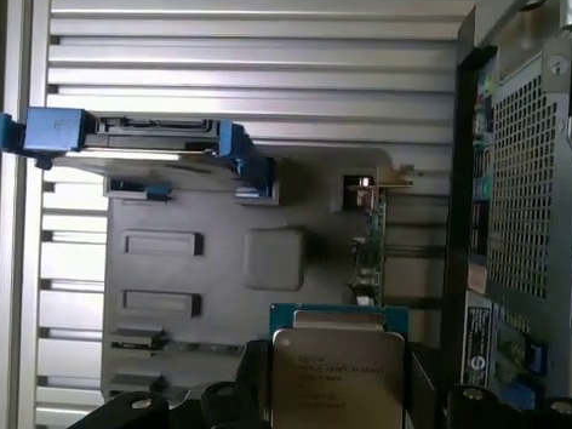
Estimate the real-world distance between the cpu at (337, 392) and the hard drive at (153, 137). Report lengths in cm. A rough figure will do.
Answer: 15
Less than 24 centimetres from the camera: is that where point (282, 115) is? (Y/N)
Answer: N
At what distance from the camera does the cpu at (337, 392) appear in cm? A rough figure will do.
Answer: 14
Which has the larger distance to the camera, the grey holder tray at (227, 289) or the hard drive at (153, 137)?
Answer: grey holder tray
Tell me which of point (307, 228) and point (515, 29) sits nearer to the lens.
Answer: point (515, 29)
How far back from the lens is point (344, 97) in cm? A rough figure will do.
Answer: 37
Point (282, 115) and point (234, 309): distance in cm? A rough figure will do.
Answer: 15
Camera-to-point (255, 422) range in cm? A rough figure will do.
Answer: 9
